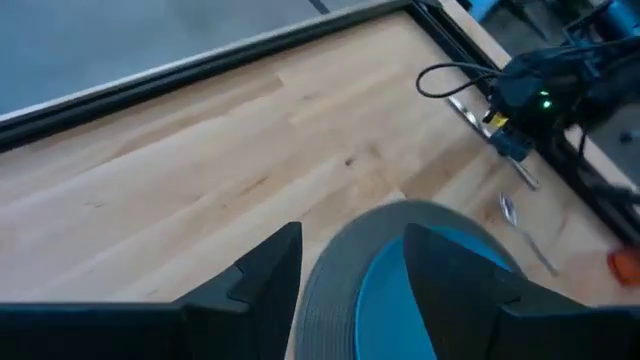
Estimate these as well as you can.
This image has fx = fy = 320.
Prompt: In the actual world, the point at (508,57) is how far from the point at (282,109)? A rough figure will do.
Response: 60 cm or so.

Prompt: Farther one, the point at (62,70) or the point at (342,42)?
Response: The point at (62,70) is further.

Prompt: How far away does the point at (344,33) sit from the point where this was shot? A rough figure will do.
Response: Its depth is about 59 cm.

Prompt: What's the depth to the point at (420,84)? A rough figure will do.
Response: I'd say 60 cm.

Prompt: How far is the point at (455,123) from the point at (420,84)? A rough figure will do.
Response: approx 10 cm

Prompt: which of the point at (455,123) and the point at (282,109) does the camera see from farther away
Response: That would be the point at (455,123).

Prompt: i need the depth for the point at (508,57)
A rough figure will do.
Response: The depth is 75 cm.

